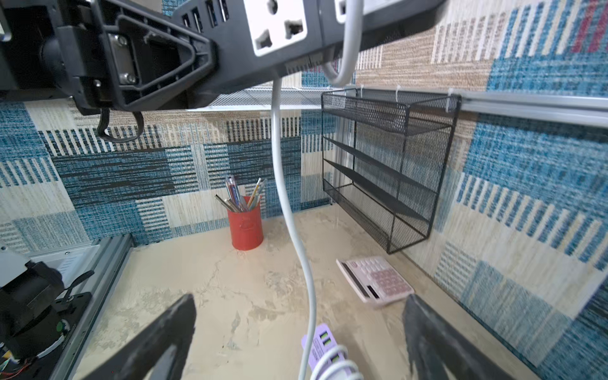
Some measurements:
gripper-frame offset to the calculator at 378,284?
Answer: 0.171 m right, 0.302 m down, 0.275 m forward
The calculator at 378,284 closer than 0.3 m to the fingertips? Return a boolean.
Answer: false
